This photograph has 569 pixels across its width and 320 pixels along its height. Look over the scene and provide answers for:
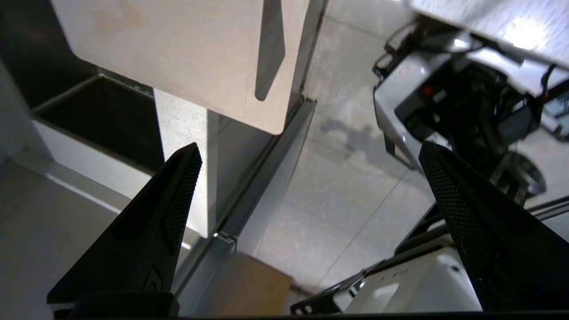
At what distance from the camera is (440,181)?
0.108 metres

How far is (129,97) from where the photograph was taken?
0.853 metres

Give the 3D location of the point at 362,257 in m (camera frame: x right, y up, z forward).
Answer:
(0.535, -0.658, 1.941)

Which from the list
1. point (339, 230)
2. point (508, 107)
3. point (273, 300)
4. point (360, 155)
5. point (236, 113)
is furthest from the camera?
point (273, 300)

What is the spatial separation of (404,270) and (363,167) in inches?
41.62

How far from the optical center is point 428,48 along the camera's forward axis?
80.7cm

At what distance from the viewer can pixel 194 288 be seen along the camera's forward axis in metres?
0.736

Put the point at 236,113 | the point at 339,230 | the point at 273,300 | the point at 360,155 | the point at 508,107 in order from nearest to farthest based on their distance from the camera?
the point at 236,113
the point at 508,107
the point at 360,155
the point at 339,230
the point at 273,300

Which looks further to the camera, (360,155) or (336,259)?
(336,259)

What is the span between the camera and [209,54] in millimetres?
382

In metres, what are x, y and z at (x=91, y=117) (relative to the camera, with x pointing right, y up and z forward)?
(-0.531, 0.121, 0.786)

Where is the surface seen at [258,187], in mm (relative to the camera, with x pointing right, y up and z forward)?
(-86, -90, 981)

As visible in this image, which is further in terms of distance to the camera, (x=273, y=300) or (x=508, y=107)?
(x=273, y=300)

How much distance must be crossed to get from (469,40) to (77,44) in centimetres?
88.8

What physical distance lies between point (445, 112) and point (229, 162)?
2.334 feet

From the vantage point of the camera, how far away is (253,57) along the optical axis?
0.358 metres

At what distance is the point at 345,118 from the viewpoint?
4.343ft

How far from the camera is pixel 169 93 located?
1.502 feet

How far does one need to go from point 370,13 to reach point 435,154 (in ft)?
3.539

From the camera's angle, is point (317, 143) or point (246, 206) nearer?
point (246, 206)

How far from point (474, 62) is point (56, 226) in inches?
48.38

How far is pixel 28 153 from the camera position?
0.836 m

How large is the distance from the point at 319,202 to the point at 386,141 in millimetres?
785
